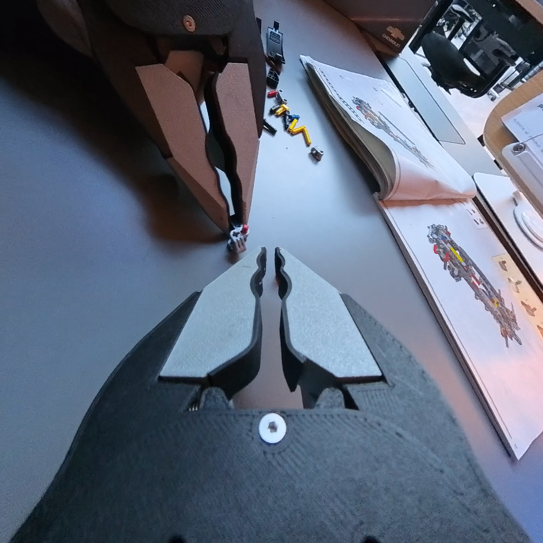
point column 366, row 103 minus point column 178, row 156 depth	0.20 meters
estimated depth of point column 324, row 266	0.20 meters
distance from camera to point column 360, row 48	0.44 meters
